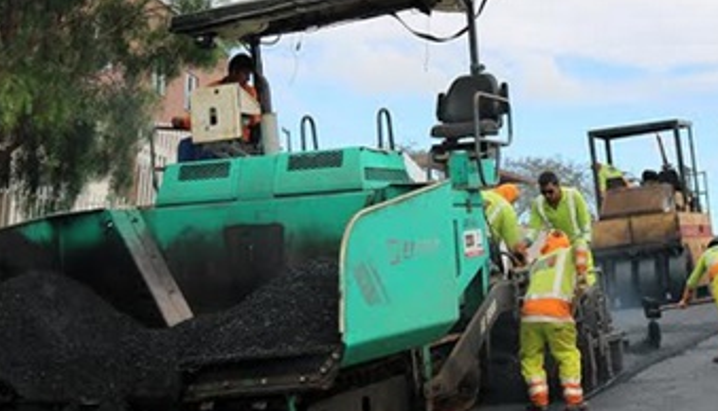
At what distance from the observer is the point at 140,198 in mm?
11509

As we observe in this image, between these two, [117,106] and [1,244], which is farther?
[117,106]

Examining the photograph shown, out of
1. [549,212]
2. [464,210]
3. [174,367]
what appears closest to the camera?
[174,367]

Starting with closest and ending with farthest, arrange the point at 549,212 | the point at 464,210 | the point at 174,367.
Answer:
1. the point at 174,367
2. the point at 464,210
3. the point at 549,212

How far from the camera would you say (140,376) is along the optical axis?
623 centimetres

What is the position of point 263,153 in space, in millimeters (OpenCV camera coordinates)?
(-594, -325, 7999)

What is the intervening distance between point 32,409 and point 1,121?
2.80 m

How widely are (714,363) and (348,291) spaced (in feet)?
19.7

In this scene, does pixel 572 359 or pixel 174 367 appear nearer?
pixel 174 367

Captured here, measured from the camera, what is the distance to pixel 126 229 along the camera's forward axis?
7112mm

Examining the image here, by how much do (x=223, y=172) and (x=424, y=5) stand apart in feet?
5.23

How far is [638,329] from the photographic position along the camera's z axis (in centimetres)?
1398

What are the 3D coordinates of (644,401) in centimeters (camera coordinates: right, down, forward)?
(201, 138, 876)

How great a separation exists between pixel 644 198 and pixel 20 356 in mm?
11874

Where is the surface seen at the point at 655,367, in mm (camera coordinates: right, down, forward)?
(2552, 1396, 10728)

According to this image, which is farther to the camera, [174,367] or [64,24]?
[64,24]

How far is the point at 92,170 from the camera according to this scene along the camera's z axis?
10.5 meters

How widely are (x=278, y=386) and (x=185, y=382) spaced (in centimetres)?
52

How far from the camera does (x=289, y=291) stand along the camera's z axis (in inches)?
249

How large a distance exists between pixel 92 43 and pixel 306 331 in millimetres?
4253

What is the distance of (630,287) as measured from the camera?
17099 millimetres

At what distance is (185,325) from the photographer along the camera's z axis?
656 centimetres

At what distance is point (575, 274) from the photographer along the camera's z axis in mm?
8639
